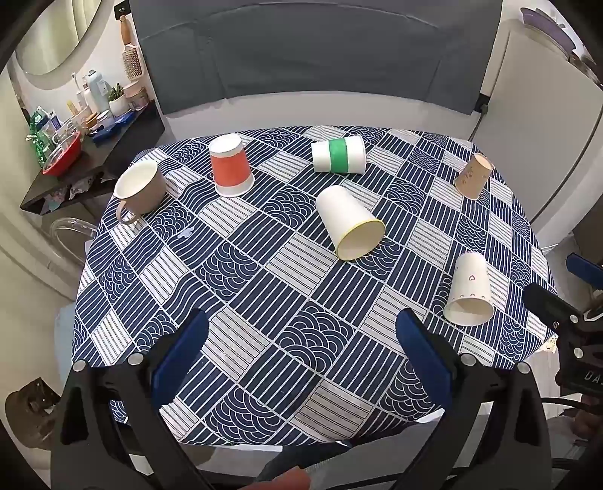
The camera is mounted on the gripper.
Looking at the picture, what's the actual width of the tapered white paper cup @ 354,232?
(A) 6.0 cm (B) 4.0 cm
A
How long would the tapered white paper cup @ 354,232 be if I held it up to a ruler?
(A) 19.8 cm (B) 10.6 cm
B
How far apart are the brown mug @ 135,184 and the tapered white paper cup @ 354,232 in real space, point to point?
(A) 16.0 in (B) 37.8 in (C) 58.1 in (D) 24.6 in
A
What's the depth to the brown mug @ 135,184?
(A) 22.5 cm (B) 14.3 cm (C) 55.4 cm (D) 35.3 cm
D
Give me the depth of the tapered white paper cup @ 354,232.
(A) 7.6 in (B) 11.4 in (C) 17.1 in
B
